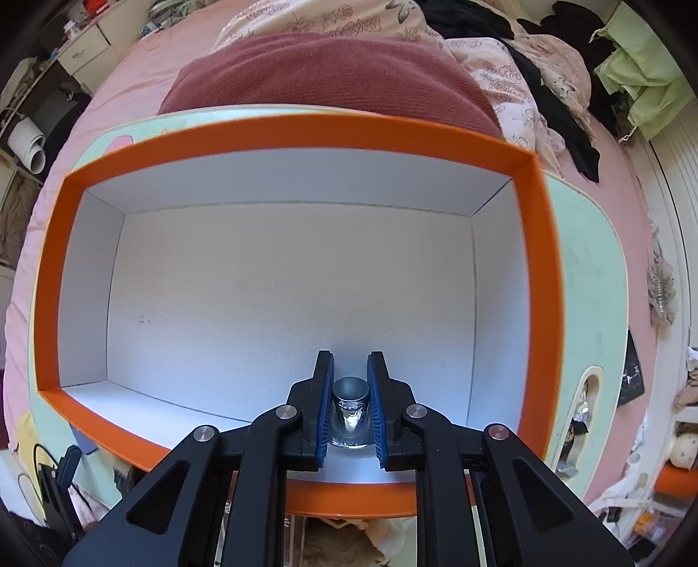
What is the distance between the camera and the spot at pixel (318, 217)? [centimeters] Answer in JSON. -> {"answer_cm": 14.4}
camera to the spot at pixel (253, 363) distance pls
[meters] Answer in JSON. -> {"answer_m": 0.136}
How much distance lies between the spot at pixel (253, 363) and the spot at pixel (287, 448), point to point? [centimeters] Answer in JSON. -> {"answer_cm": 7.7}
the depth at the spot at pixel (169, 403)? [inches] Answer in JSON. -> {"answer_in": 5.3}
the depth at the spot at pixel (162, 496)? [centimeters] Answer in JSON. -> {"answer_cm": 4.4}
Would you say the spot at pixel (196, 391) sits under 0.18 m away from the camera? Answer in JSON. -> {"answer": true}
